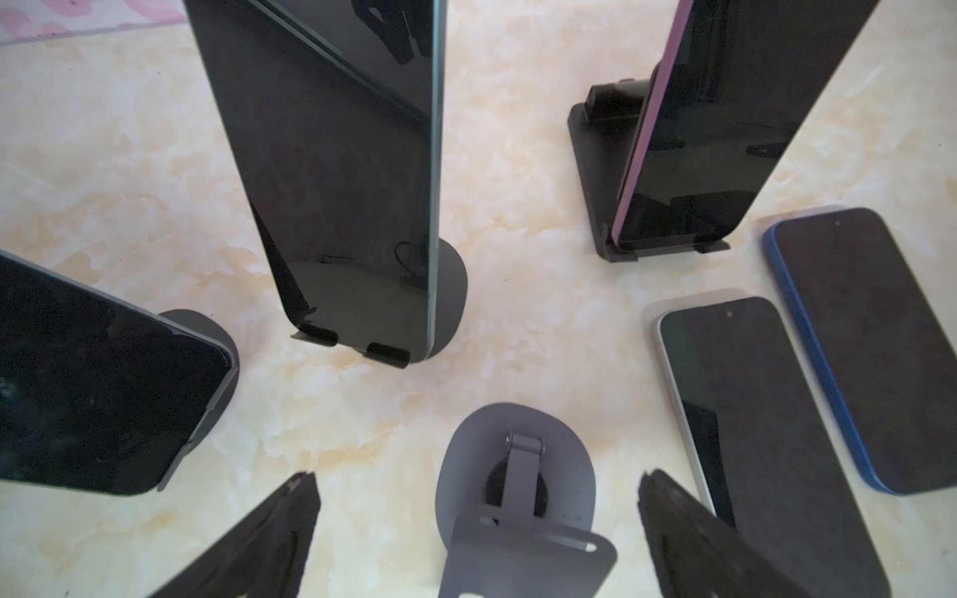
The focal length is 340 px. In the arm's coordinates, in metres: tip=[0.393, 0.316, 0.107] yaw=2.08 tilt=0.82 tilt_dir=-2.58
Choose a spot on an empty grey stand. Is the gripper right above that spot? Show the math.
Empty grey stand: at (517, 492)
Where the gripper would land: (483, 461)
Offset right in the picture ≈ 0.017 m
Offset up in the picture ≈ -0.012 m
Picture right, in the arm's axes = (cos(yaw), sin(yaw)) = (cos(2.08), sin(2.08)) = (-0.487, 0.873)
Picture up, in the arm's axes = (-sin(yaw), cos(yaw)) = (-0.873, -0.487)
Move = offset right × picture right + offset up × picture up = 0.017 × (-0.487, 0.873) + (-0.012) × (-0.873, -0.487) = (0.002, 0.021) m
New position = tip + move = (0.393, 0.316) + (0.002, 0.021) = (0.395, 0.337) m
Distance to move = √(0.002² + 0.021²) = 0.021 m
Lined up (within 0.02 m)? 0.021 ≥ 0.02, so no
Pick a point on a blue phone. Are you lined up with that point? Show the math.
Blue phone: at (870, 352)
Where the gripper would land: (483, 461)
Offset right in the picture ≈ 0.217 m
Offset up in the picture ≈ 0.052 m
Picture right, in the arm's axes = (cos(yaw), sin(yaw)) = (cos(2.08), sin(2.08)) = (-0.487, 0.873)
Picture up, in the arm's axes = (-sin(yaw), cos(yaw)) = (-0.873, -0.487)
Move = offset right × picture right + offset up × picture up = 0.217 × (-0.487, 0.873) + 0.052 × (-0.873, -0.487) = (-0.151, 0.164) m
New position = tip + move = (0.393, 0.316) + (-0.151, 0.164) = (0.242, 0.480) m
Distance to move = √((-0.151)² + 0.164²) = 0.223 m
Lined up (within 0.02 m)? 0.223 ≥ 0.02, so no
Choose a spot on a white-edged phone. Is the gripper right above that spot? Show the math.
White-edged phone: at (750, 440)
Where the gripper would land: (483, 461)
Offset right in the picture ≈ 0.140 m
Offset up in the picture ≈ 0.009 m
Picture right, in the arm's axes = (cos(yaw), sin(yaw)) = (cos(2.08), sin(2.08)) = (-0.487, 0.873)
Picture up, in the arm's axes = (-sin(yaw), cos(yaw)) = (-0.873, -0.487)
Move = offset right × picture right + offset up × picture up = 0.140 × (-0.487, 0.873) + 0.009 × (-0.873, -0.487) = (-0.076, 0.118) m
New position = tip + move = (0.393, 0.316) + (-0.076, 0.118) = (0.317, 0.434) m
Distance to move = √((-0.076)² + 0.118²) = 0.140 m
Lined up (within 0.02 m)? 0.140 ≥ 0.02, so no
